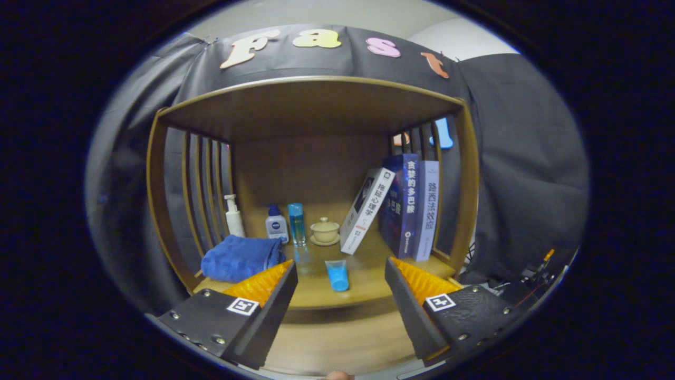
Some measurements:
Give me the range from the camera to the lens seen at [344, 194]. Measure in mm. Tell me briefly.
I can't tell, because I don't see any lens.
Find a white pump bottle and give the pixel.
[233, 216]
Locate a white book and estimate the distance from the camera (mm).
[366, 210], 389 mm
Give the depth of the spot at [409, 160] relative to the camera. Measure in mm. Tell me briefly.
About 334 mm.
